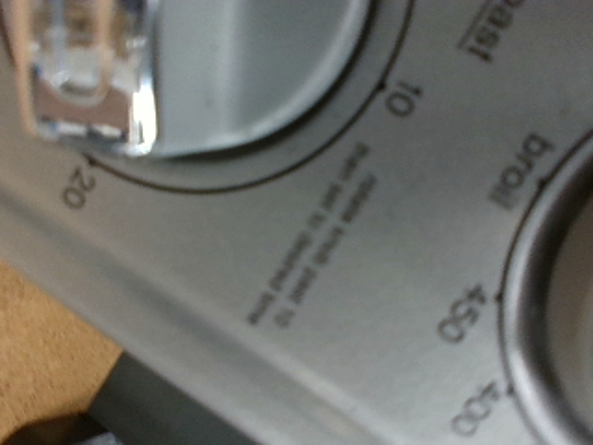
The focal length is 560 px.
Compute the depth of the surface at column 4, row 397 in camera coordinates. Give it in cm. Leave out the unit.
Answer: 33.6
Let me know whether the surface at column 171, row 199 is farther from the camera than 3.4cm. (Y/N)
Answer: Y
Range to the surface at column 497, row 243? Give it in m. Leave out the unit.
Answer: 0.053
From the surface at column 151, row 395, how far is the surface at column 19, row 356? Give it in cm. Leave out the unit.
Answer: 16.1
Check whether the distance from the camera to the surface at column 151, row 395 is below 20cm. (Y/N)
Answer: N
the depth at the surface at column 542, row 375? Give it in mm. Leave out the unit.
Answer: 54
